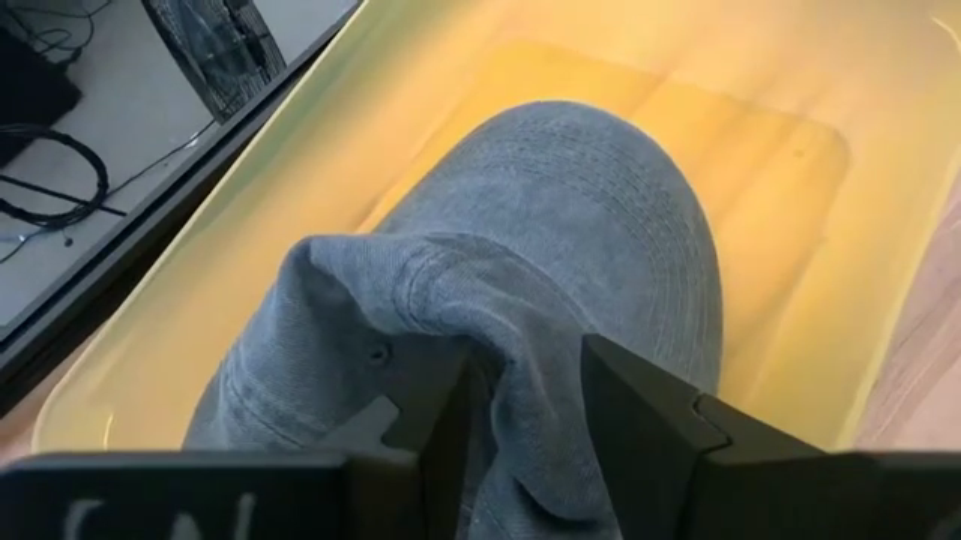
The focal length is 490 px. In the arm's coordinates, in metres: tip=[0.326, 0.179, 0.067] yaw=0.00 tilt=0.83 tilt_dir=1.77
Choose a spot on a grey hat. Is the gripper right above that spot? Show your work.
Grey hat: at (571, 210)
Spot straight below the gripper: (529, 359)
Error right in the image ≈ 0.012 m
Error up in the image ≈ 0.045 m
Image right, in the arm's axes = (cos(yaw), sin(yaw)) = (cos(0.00), sin(0.00)) = (1.000, 0.000)
Image up, in the arm's axes = (-sin(yaw), cos(yaw)) = (0.000, 1.000)
Move = error right × image right + error up × image up = 0.012 × (1.000, 0.000) + 0.045 × (0.000, 1.000) = (0.012, 0.045) m
Target = tip + move = (0.326, 0.179) + (0.012, 0.045) = (0.338, 0.224) m
Distance to move = √(0.012² + 0.045²) = 0.047 m
Lined up (within 0.02 m)? 0.047 ≥ 0.02, so no
